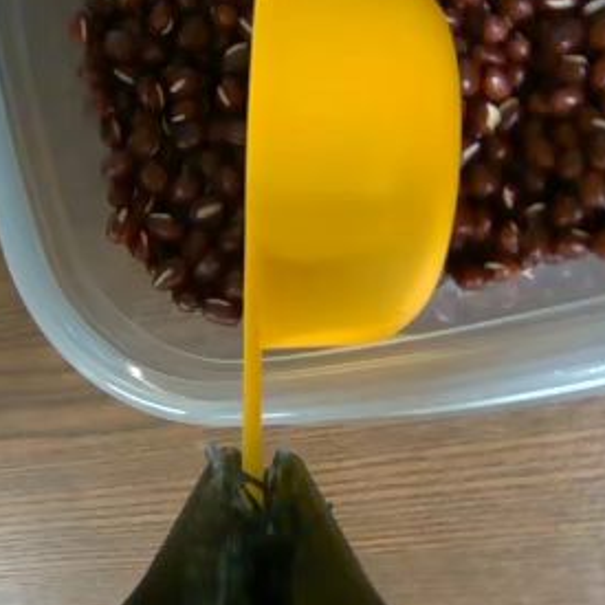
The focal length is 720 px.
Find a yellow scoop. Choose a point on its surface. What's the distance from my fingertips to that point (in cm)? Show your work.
Where the fingertips would meet: at (265, 487), depth ~ 9.5 cm
Yellow scoop: at (353, 80), depth ~ 10.2 cm
Ahead = object depth - fingertip depth = 10.2 - 9.5 = 0.7 cm
Right of the fingertips ~ 1.3 cm
Down from the fingertips ~ -5.5 cm
Straight-line distance = sqrt(ahead**2 + right**2 + down**2) = sqrt(0.7**2 + 1.3**2 + (-5.5)**2) = 5.7 cm
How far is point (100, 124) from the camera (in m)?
0.147
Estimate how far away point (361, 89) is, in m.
0.102
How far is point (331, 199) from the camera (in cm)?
10.1
